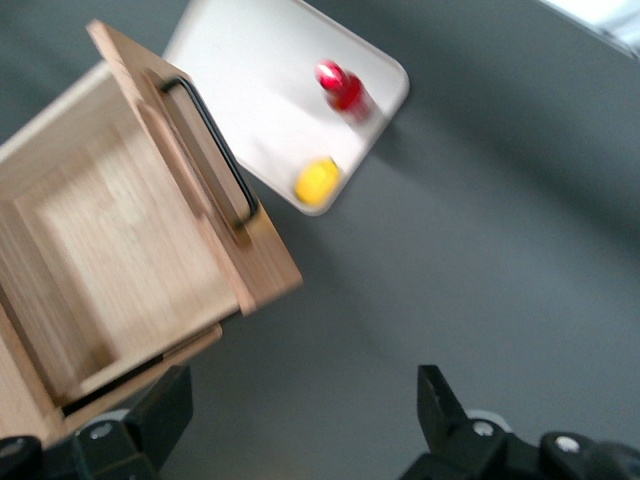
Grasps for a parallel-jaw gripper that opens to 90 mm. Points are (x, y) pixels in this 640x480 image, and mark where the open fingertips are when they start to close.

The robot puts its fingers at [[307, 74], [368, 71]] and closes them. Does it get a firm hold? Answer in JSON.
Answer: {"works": true}

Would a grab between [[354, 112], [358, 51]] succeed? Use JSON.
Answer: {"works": false, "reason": "slips"}

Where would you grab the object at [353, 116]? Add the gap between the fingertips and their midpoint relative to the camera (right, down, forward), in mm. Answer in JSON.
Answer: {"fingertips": [[310, 88], [364, 81]], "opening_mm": 69, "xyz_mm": [16, -195, 482]}

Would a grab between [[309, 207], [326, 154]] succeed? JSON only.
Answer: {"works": true}

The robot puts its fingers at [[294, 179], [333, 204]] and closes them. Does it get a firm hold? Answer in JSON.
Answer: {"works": true}

